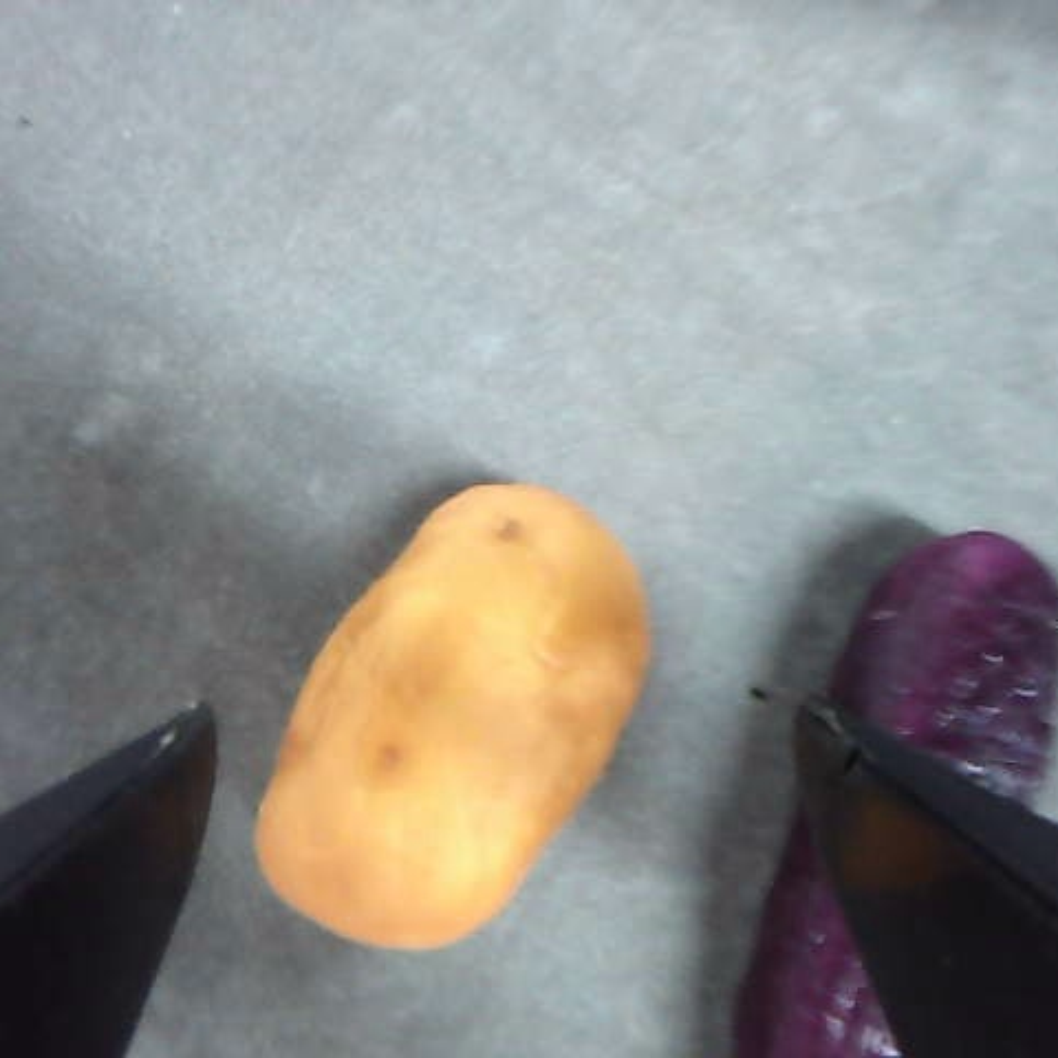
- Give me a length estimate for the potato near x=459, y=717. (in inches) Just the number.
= 3.7
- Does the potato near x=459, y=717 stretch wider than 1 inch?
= yes
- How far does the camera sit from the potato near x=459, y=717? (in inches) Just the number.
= 6.9
